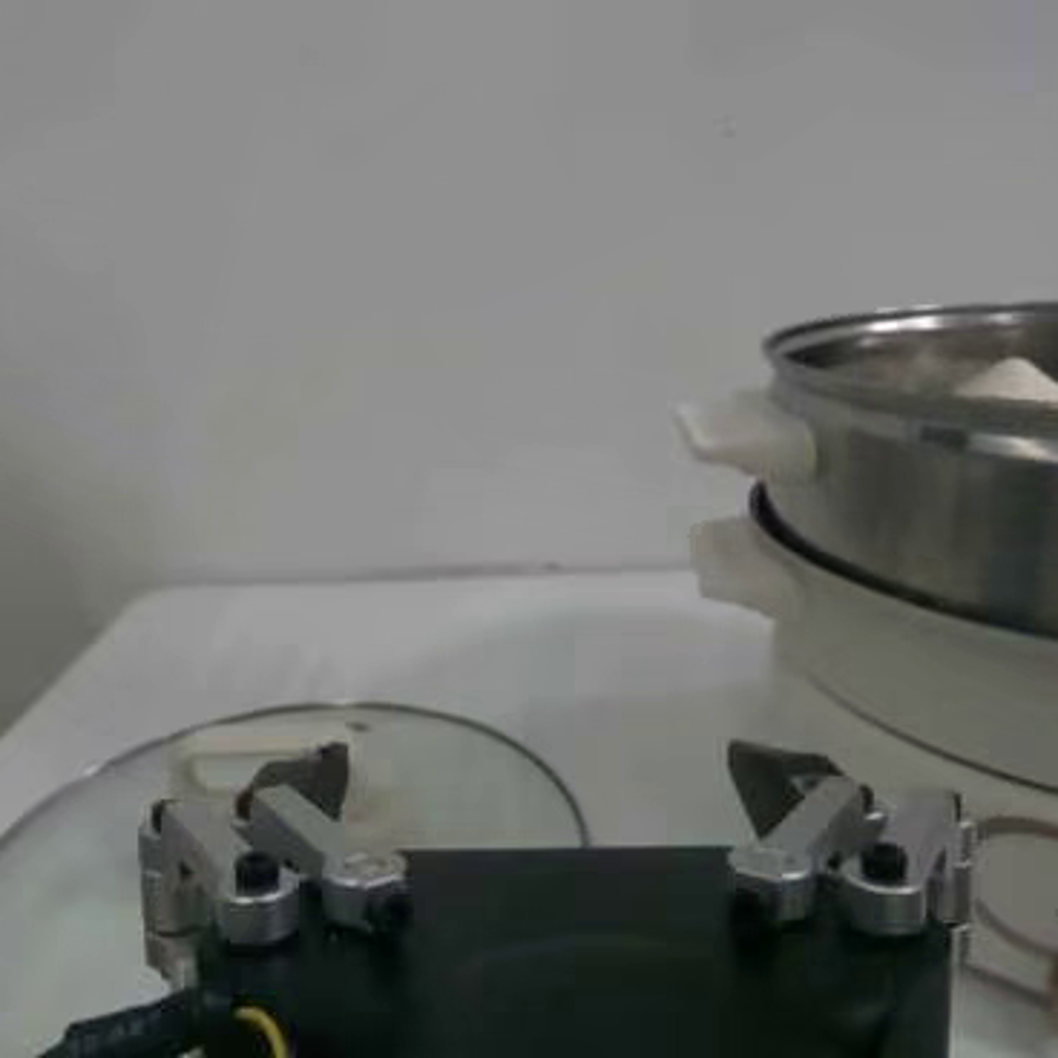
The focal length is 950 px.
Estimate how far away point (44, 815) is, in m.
0.48
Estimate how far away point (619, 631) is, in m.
0.66
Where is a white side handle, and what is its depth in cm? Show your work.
Pixel: (743, 432)
Edge pixels: (682, 435), (812, 435)
Apparent size = 812 - 682 = 130 px
Actual size ~ 5.0 cm
Depth = focal length * actual size / apparent size = 950 * 5.0 / 130 = 36.5 cm
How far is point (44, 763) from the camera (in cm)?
53.0
